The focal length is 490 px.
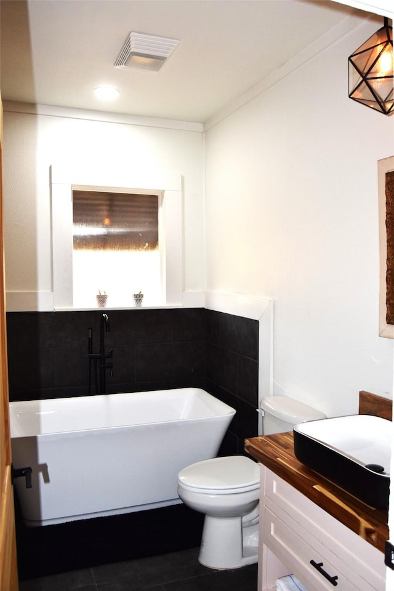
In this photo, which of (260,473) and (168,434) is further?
(168,434)

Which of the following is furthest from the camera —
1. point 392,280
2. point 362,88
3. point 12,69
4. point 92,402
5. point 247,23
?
point 92,402

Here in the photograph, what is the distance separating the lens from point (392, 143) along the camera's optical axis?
2129mm

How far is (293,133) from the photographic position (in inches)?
112

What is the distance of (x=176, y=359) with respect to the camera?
13.6 feet

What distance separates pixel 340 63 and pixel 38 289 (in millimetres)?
2564

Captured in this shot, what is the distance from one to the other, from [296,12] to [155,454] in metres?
2.60

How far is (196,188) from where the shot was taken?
418 cm

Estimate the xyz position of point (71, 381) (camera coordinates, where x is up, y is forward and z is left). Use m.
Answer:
(-0.67, 3.82, 0.98)

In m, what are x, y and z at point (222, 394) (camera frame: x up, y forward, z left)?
(-0.79, 3.90, -0.20)

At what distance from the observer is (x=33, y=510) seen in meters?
2.95

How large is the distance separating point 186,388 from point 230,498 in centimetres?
144

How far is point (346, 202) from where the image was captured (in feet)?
7.87

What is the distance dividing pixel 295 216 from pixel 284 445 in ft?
4.37

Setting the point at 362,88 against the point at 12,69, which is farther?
the point at 12,69

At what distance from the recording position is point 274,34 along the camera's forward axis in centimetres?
256

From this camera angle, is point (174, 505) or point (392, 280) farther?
point (174, 505)

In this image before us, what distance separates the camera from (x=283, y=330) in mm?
2984

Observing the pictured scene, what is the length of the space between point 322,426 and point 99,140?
2.86m

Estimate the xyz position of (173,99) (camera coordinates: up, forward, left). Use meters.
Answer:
(1.42, 3.55, 0.17)

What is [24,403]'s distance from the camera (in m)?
3.49

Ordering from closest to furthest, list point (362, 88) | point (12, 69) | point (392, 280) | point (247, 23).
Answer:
point (362, 88) → point (392, 280) → point (247, 23) → point (12, 69)

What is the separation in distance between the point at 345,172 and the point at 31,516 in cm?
266
